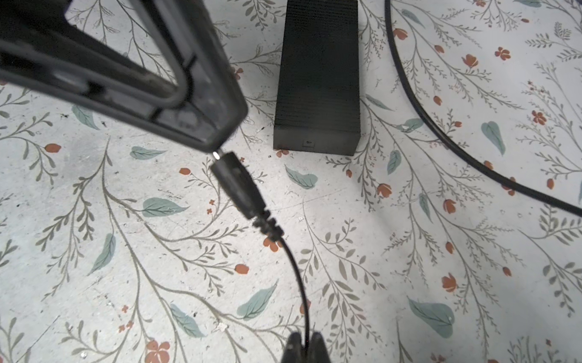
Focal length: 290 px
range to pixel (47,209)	0.212 m
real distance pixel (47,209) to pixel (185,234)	0.097 m
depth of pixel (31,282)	0.194 m
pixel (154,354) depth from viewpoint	0.180 m
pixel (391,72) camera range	0.271 m
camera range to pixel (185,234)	0.208 m
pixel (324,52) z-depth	0.241 m
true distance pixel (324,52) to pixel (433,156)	0.124 m
